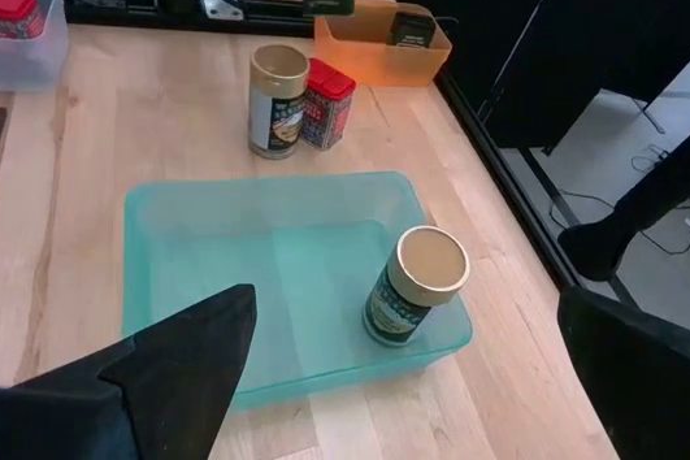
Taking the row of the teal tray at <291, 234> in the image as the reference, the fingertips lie below it.
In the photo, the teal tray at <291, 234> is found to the left of the gripper.
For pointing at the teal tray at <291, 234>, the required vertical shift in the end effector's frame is down.
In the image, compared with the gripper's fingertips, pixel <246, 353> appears lower.
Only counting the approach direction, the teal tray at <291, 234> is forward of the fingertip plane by 11.9 in.
